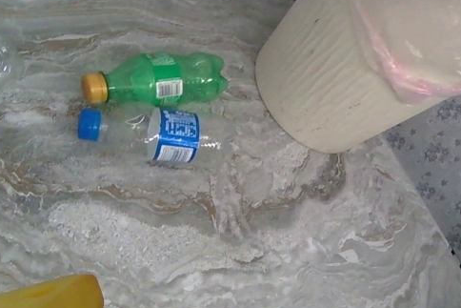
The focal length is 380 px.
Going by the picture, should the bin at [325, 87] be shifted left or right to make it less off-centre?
left
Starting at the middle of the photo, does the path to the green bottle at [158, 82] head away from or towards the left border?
towards
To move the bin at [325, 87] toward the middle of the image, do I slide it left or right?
left
